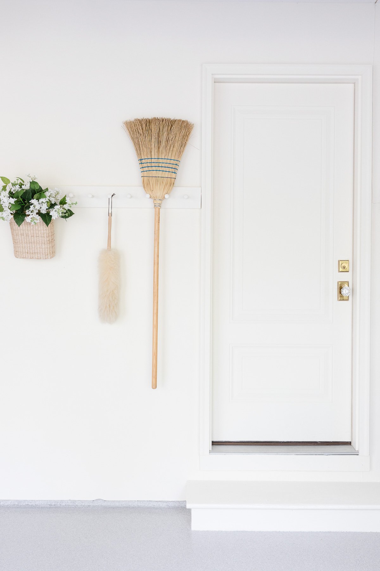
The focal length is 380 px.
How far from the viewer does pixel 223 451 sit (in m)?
2.00

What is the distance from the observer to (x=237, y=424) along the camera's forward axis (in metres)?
2.07

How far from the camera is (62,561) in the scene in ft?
5.31

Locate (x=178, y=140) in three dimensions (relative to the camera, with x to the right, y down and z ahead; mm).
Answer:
(-57, -707, 1874)

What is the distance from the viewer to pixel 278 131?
6.60 ft

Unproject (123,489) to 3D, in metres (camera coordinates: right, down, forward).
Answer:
(-0.35, 1.06, 2.00)

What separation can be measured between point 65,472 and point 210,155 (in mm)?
1791

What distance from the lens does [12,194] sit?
5.81 ft

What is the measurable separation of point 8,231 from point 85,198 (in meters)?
0.44

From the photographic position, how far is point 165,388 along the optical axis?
1993 millimetres

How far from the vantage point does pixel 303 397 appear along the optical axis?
6.77 ft

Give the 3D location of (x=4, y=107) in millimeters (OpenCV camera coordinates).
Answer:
(-932, -897, 1930)

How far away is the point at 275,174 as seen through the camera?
202cm

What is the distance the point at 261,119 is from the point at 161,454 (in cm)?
183

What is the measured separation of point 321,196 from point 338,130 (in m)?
0.35

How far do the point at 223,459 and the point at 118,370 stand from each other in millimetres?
708

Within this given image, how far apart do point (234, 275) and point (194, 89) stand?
963 millimetres

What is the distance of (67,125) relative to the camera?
1.94m
